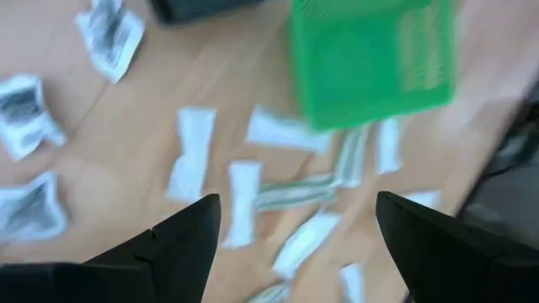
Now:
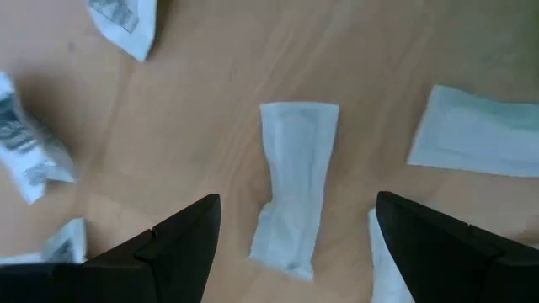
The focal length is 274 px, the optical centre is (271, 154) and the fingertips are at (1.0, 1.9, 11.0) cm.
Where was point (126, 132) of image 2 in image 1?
[98, 118]
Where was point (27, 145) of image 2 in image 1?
[35, 118]
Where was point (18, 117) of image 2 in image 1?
[38, 99]
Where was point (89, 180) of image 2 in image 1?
[67, 145]
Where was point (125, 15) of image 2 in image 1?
[112, 59]
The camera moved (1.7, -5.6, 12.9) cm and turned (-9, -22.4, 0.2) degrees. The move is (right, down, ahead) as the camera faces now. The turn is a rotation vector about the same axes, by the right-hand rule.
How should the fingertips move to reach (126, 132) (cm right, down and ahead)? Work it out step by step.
In image 1: (98, 118)
Lens distortion: small
Without the rotation = (98, 118) rotated by (9, 22.4, -0.2) degrees = (220, 81)
Parallax in x = 220 - 126 = 94 px
Pixels from centre = 220 - 271 = -51 px
Depth = (focal length * move right - pixels from centre * move ahead) / parallax = (274 * 1.7 - (-51) * 12.9) / 94 = (465.8 - (-657.9)) / 94 = 1123.7 / 94 = 12.0 cm
Right of the camera = (x - centre x) * depth / focal length = (126 - 271) * 12.0 / 274 = -6.4 cm
Down from the camera = (y - centre y) * depth / focal length = (132 - 154) * 12.0 / 274 = -1.0 cm
Offset = (right, down, depth) - fingertips = (-6.4, -1.0, 12.0) - (1.0, 1.9, 11.0) = (-7.4, -2.9, 1.0) cm
Between the fingers? no
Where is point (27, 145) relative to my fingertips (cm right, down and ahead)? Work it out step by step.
In image 1: (35, 118)
Lens distortion: small
Without the rotation = (35, 118) rotated by (9, 22.4, -0.2) degrees = (176, 85)
Parallax in x = 176 - 27 = 149 px
Pixels from centre = 176 - 271 = -95 px
Depth = (focal length * move right - pixels from centre * move ahead) / parallax = (274 * 1.7 - (-95) * 12.9) / 149 = (465.8 - (-1225.5)) / 149 = 1691.3 / 149 = 11.4 cm
Right of the camera ≈ -10.3 cm
Down from the camera ≈ -0.4 cm
Offset = (right, down, depth) - fingertips = (-10.3, -0.4, 11.4) - (1.0, 1.9, 11.0) = (-11.3, -2.3, 0.4) cm
Between the fingers? no
